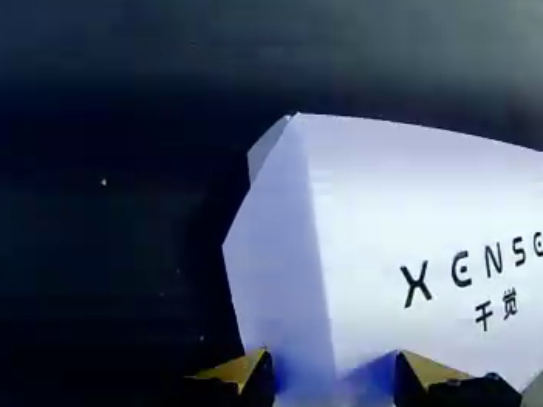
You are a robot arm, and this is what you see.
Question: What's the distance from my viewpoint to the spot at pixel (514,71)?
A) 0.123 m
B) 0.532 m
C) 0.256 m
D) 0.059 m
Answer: C)

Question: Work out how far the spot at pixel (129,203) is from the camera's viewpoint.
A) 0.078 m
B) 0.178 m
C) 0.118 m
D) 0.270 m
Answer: C)

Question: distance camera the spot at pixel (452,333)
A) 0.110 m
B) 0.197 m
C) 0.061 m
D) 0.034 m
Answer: A)

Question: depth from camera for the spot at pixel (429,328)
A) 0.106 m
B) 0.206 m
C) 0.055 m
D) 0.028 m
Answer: A)

